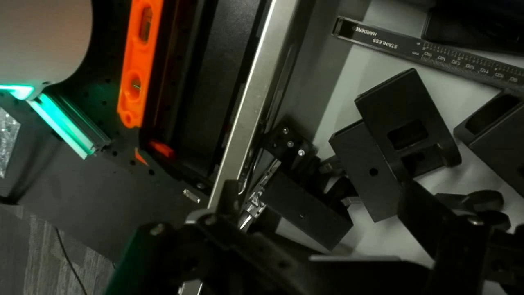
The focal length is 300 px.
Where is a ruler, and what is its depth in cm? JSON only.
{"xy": [434, 51], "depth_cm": 22.9}
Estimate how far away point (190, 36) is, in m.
0.272
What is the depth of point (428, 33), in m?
0.227
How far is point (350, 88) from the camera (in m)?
0.257
